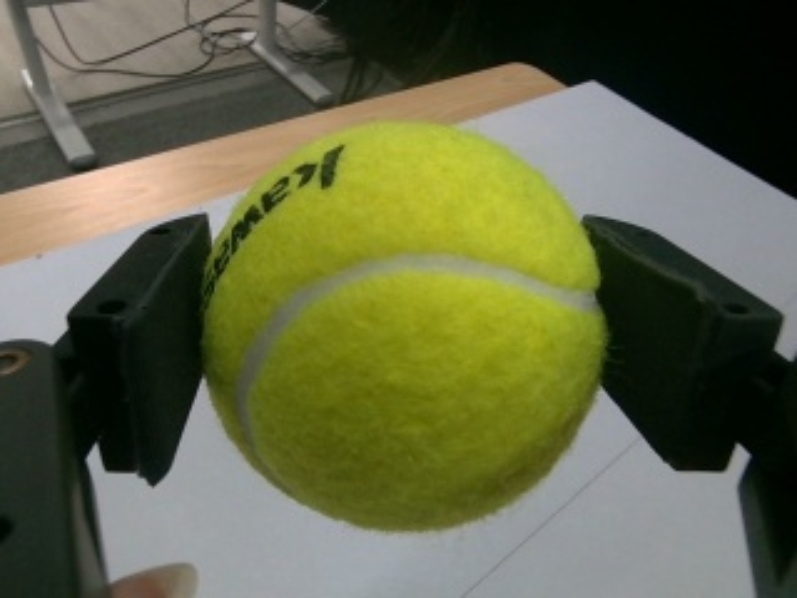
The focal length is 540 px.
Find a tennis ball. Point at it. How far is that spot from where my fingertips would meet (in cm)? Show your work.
Where the fingertips would meet: pixel (382, 275), depth ≈ 10.8 cm
Tennis ball: pixel (404, 340), depth ≈ 7.3 cm
Ahead = object depth - fingertip depth = 7.3 - 10.8 = -3.5 cm
Right of the fingertips ≈ 0.2 cm
Down from the fingertips ≈ 1.0 cm
Distance = √(ahead² + right² + down²) = √((-3.5)² + 0.2² + 1.0²) = 3.6 cm
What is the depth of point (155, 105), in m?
1.77
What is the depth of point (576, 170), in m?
0.50
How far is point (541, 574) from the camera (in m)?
0.25
